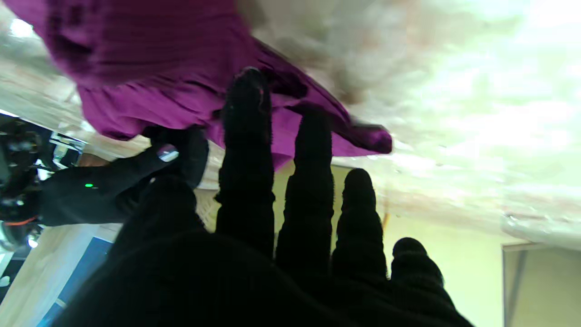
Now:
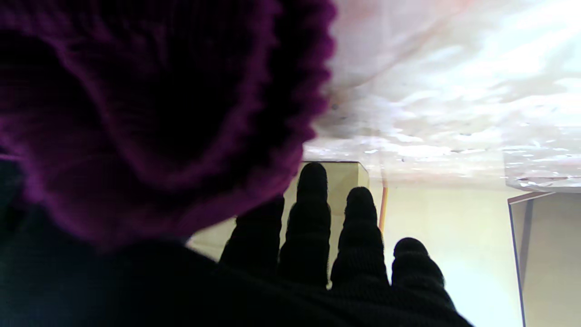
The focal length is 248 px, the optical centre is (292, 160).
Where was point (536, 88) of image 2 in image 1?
[478, 108]
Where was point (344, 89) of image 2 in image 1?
[357, 91]
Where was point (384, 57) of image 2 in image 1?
[381, 71]
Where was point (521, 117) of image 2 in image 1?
[479, 134]
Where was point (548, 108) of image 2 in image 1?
[494, 127]
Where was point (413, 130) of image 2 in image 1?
[404, 136]
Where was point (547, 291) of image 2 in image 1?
out of view
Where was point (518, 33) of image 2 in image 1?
[453, 66]
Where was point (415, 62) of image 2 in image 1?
[399, 77]
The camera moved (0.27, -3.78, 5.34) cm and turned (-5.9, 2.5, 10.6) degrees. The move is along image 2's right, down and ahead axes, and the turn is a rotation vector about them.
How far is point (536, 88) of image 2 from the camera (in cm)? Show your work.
Same point in image 1: (478, 108)
Lens distortion: small
With the camera's turn undone = (478, 108) rotated by (5.9, -2.5, -10.6) degrees = (453, 50)
Shift in x = 453 - 536 = -83 px
Pixels from centre = 453 - 292 = 161 px
Depth = (focal length * move right - pixels from centre * move ahead) / shift = (248 * 0.27 - 161 * 5.34) / (-83) = (66.96 - 859.74) / (-83) = -792.78 / (-83) = 9.6 cm
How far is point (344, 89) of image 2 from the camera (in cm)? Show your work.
Same point in image 1: (357, 91)
Lens distortion: small
With the camera's turn undone = (357, 91) rotated by (5.9, -2.5, -10.6) degrees = (331, 53)
Shift in y = 53 - 89 = -36 px
Pixels from centre = 53 - 160 = -107 px
Depth = (focal length * move down - pixels from centre * move ahead) / shift = (248 * (-3.78) - (-107) * 5.34) / (-36) = (-937.44 - (-571.38)) / (-36) = -366.06 / (-36) = 10.2 cm
